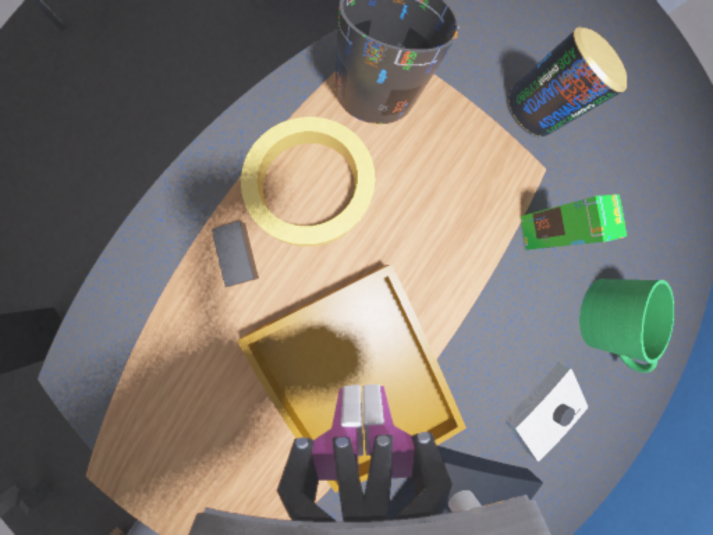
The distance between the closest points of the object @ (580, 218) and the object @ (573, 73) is 3 inches.
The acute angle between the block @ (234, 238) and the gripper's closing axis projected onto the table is 78 degrees.
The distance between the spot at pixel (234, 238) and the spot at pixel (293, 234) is 2 inches.
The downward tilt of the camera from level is 84 degrees.
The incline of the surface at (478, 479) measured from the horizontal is 1 degree.
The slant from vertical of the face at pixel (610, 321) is 0 degrees.
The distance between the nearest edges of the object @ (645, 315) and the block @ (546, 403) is 2 inches.
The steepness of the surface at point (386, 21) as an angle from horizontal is 89 degrees.
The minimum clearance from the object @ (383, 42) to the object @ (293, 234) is 1 inch.
